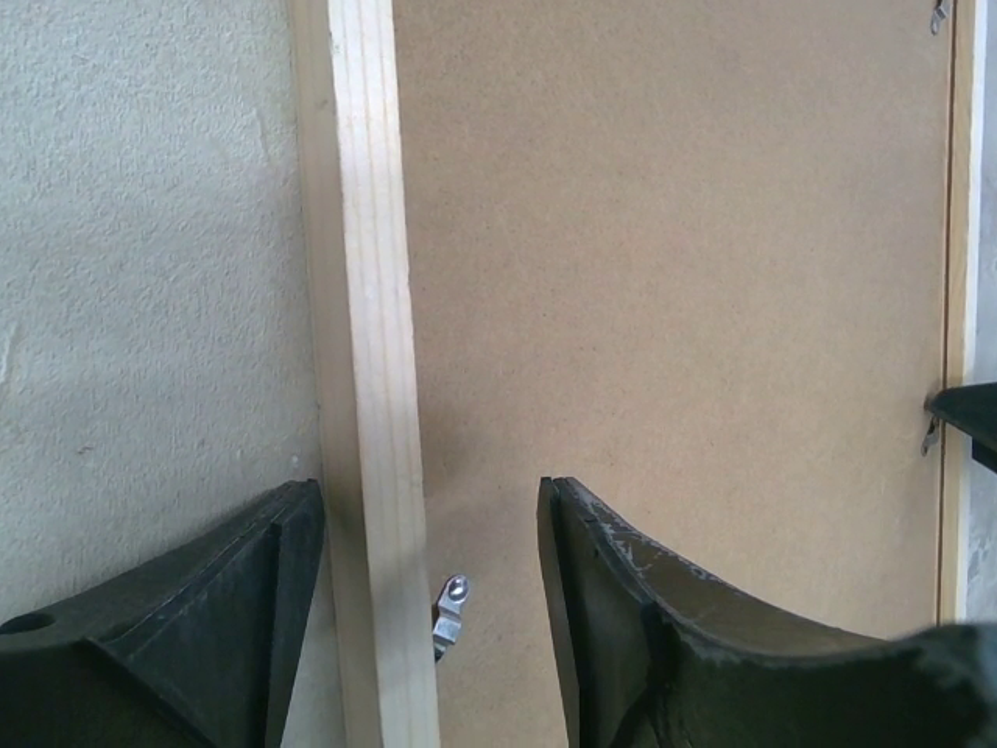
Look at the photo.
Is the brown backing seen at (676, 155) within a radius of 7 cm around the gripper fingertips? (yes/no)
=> No.
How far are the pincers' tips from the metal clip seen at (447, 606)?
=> 4.1 cm.
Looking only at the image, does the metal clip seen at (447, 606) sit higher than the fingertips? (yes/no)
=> No.
